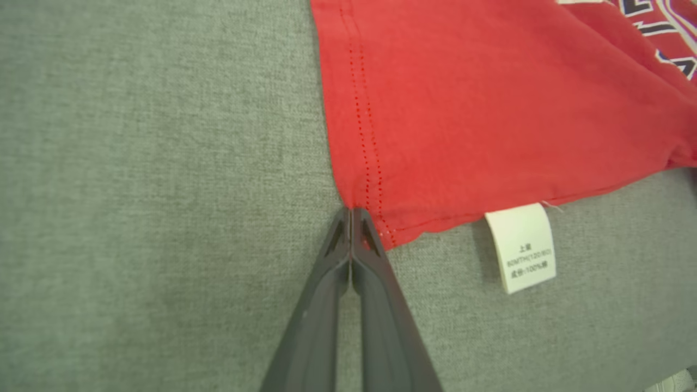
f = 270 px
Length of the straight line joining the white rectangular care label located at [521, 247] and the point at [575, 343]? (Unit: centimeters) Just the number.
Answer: 6.7
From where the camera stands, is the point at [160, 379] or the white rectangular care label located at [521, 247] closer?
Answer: point at [160, 379]
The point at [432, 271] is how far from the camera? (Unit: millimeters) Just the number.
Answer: 101
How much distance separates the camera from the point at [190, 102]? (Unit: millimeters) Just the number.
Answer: 86
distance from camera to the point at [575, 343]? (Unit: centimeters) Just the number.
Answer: 11.9
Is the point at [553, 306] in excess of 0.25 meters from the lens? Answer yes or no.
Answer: no
